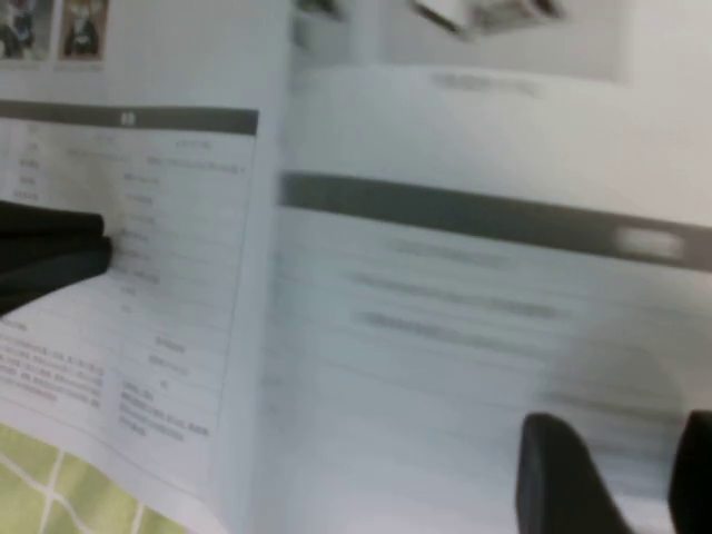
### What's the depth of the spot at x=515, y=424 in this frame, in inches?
6.3 in

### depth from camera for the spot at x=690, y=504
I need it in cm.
11.2 cm

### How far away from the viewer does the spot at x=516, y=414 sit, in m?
0.161 m

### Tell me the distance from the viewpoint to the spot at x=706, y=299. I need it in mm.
143 mm

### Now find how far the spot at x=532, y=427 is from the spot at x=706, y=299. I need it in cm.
5.9 cm

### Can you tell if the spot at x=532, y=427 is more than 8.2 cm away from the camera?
yes

